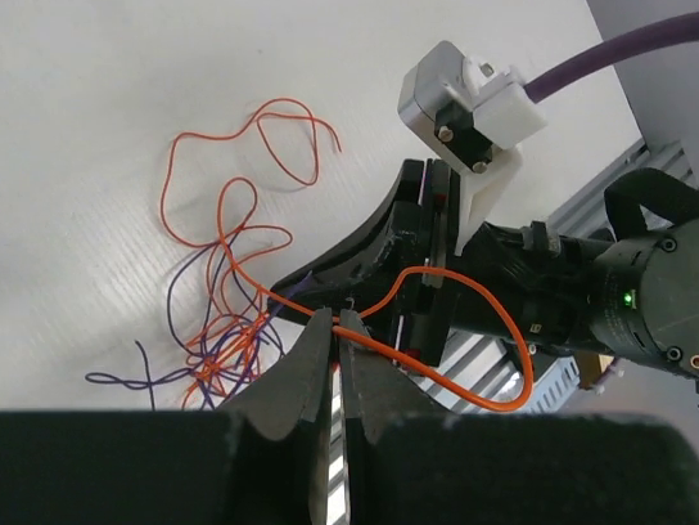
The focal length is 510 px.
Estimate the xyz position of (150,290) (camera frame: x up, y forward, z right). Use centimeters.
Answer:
(-1.9, 33.2, -13.6)

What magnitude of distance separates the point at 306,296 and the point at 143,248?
13.4 cm

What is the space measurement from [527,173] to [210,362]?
1.206 feet

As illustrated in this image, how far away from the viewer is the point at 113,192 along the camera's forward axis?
32.5 cm

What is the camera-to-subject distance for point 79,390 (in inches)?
12.06

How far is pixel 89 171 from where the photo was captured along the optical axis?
0.32 meters

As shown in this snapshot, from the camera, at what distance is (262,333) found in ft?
1.20

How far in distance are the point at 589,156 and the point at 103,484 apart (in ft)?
2.06

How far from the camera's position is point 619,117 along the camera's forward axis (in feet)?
2.00

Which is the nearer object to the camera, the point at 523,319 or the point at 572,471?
the point at 572,471

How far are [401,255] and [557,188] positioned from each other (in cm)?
38.3

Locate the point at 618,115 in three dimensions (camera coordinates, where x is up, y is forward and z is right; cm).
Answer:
(17.7, 60.8, 32.2)

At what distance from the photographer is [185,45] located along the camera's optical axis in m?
0.35

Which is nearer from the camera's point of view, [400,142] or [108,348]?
[108,348]

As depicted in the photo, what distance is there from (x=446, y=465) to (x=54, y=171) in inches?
13.64

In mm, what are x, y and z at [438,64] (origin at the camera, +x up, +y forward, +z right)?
(67, 171, 29)

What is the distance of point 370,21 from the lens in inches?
17.16

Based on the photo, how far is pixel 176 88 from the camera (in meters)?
0.35

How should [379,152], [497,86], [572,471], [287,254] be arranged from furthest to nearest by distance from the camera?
[379,152] > [287,254] > [497,86] > [572,471]

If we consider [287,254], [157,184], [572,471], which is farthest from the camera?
[287,254]

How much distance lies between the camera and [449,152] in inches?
7.39

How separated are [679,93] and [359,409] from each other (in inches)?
28.79

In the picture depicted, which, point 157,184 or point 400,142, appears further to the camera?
point 400,142
